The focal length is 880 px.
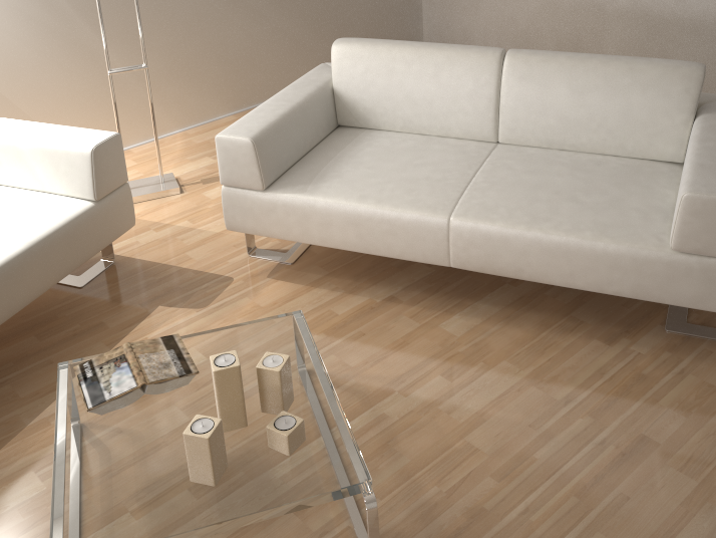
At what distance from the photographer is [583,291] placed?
125 inches

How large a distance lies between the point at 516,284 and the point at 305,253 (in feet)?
2.76

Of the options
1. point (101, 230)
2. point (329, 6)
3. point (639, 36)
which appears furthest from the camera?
point (329, 6)

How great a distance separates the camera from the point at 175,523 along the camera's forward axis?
2.07 m

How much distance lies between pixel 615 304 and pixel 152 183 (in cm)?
216

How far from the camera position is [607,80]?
3.11 metres

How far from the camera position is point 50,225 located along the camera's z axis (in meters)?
3.03

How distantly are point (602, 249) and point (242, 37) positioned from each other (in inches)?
108

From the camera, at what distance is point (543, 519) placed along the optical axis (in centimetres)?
234

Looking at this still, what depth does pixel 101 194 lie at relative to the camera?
318 cm

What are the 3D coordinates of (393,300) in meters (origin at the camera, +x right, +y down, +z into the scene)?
(0.13, 0.11, 3.21)

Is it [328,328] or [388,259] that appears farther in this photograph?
[388,259]

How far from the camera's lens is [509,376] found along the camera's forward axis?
9.21 feet

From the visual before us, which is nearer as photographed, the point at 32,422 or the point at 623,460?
the point at 623,460

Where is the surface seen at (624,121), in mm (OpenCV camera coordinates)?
(967, -523, 3124)

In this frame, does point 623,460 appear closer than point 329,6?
Yes

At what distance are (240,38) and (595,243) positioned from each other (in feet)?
8.92

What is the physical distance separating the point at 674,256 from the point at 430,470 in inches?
37.4

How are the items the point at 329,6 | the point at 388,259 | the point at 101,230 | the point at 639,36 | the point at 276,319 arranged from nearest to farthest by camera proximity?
the point at 276,319
the point at 101,230
the point at 388,259
the point at 639,36
the point at 329,6

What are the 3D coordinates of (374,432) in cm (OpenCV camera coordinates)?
(5, 45, 264)

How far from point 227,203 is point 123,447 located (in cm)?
118

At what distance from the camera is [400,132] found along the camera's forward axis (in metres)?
3.51

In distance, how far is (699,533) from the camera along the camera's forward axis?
2.27m
